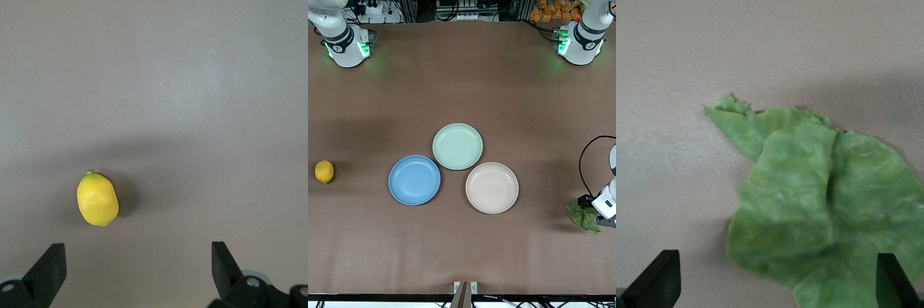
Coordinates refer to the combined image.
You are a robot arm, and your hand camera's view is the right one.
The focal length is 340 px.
Prompt: Work out how far left or right the lettuce at x=832, y=216 is from the claw. Roughly is fine.
Response: Right by 3 cm

